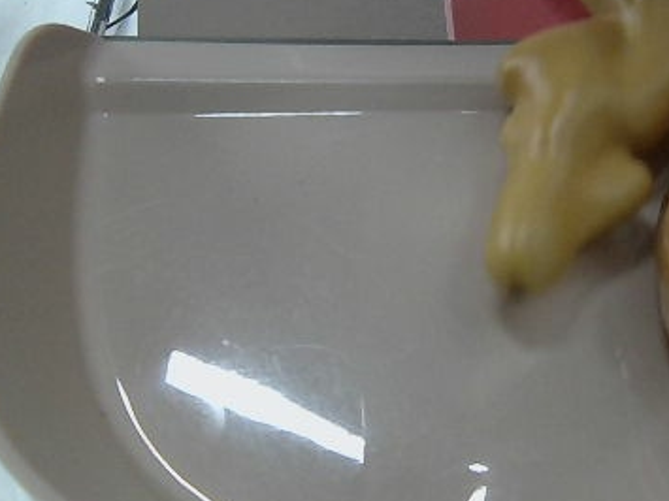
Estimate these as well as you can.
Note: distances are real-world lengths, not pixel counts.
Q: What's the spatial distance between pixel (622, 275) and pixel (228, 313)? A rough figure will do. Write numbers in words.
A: ten centimetres
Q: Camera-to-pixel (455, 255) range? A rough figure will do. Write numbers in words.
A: twenty-three centimetres
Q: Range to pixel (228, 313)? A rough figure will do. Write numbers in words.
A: twenty-three centimetres
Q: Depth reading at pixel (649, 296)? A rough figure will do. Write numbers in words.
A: twenty-two centimetres
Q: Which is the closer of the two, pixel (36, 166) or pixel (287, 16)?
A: pixel (36, 166)
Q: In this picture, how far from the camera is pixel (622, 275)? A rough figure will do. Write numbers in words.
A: twenty-two centimetres
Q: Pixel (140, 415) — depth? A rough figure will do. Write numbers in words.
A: twenty-two centimetres
